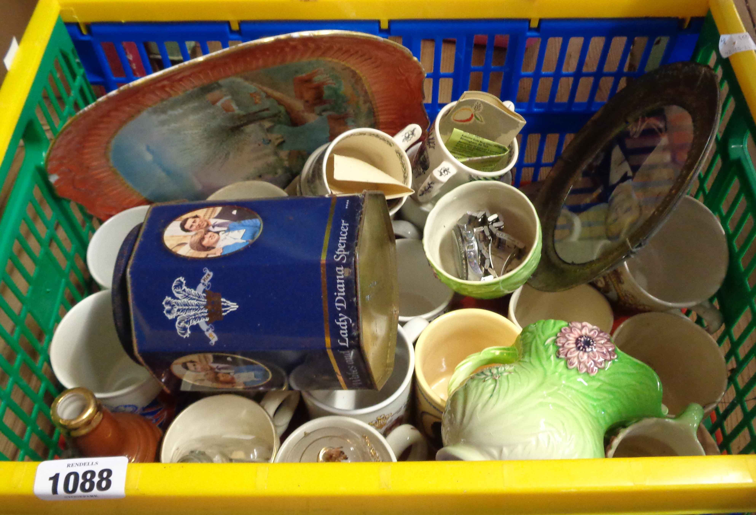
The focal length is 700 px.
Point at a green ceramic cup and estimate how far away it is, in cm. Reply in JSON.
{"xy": [513, 226], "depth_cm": 55.6}
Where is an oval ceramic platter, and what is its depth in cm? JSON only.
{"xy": [233, 118], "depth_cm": 54.1}
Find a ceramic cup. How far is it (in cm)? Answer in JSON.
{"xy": [349, 442], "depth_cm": 48.8}
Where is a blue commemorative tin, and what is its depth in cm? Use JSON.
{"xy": [264, 294], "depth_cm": 42.0}
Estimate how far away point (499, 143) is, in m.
0.571
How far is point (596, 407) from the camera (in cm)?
43.1
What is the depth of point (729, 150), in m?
0.510
